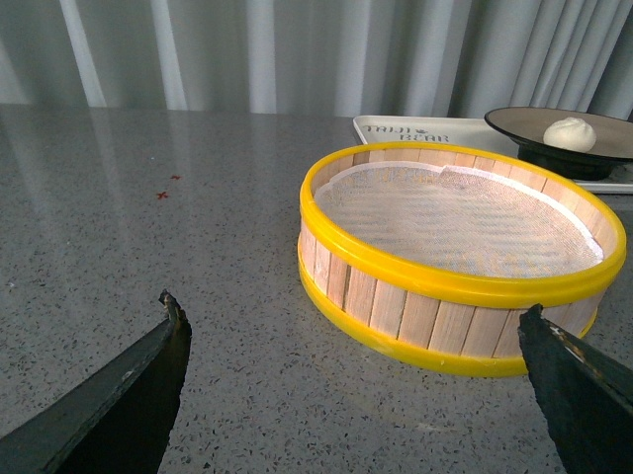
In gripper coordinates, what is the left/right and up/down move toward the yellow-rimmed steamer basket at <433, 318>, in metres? right 0.054 m / down 0.071 m
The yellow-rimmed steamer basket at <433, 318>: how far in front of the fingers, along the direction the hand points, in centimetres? 8.4 cm
